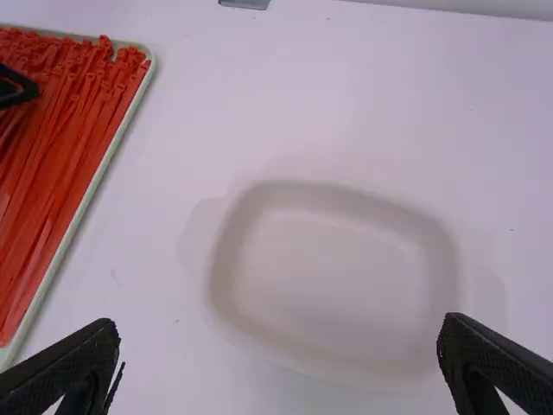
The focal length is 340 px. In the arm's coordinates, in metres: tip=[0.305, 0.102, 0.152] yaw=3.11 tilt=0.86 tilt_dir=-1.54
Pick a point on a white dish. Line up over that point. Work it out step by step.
White dish: at (333, 259)
Where the gripper would land: (296, 348)
Offset right in the picture ~ 0.033 m
Offset up in the picture ~ 0.070 m
Picture right, in the arm's axes = (cos(yaw), sin(yaw)) = (cos(3.11), sin(3.11)) = (-1.000, 0.032)
Picture up, in the arm's axes = (-sin(yaw), cos(yaw)) = (-0.032, -1.000)
Move = offset right * picture right + offset up * picture up = 0.033 * (-1.000, 0.032) + 0.070 * (-0.032, -1.000) = (-0.035, -0.069) m
Target = tip + move = (0.305, 0.102) + (-0.035, -0.069) = (0.270, 0.033) m
Distance to move = sqrt((-0.035)**2 + (-0.069)**2) = 0.077 m
Lined up before moving (within 0.02 m)? 0.077 >= 0.02, so no
